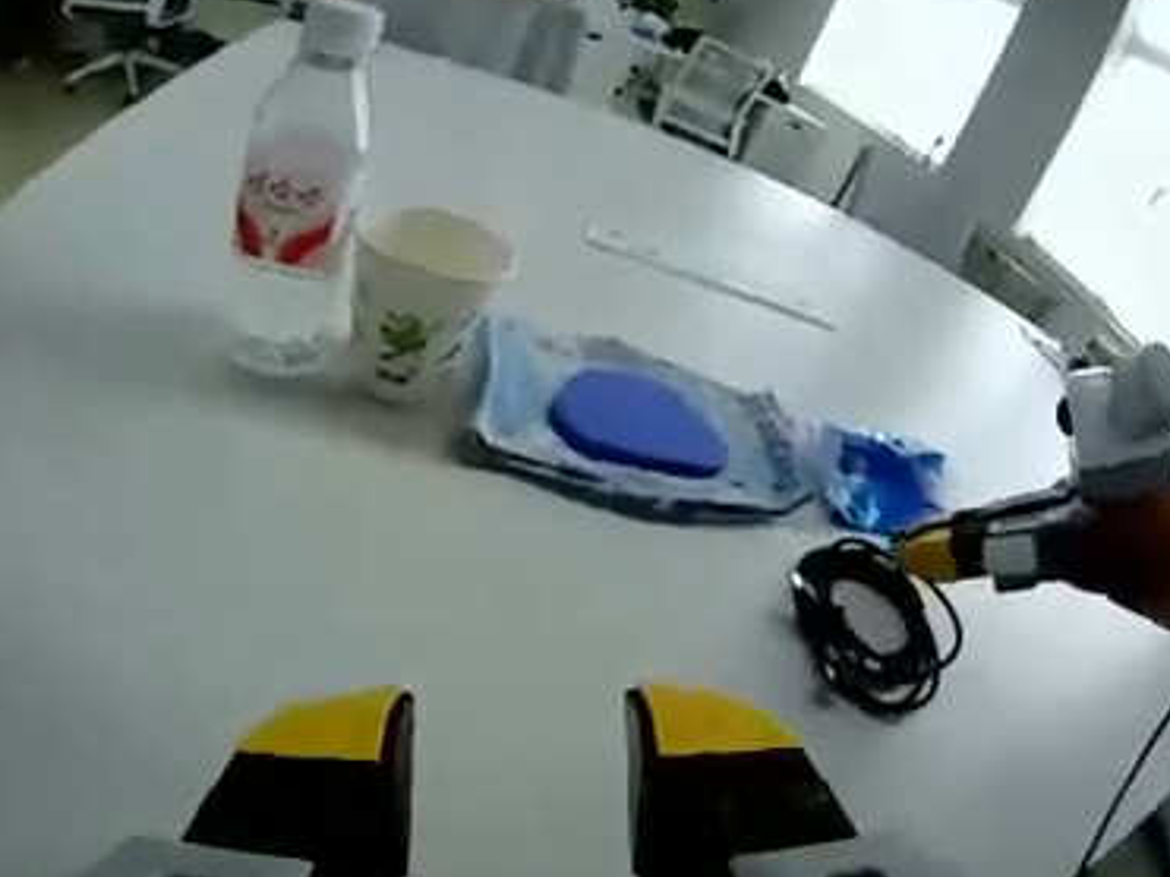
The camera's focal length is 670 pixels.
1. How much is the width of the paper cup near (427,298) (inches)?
2.4
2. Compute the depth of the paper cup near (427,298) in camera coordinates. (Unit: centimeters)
28.2
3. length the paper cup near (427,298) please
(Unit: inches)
3.8
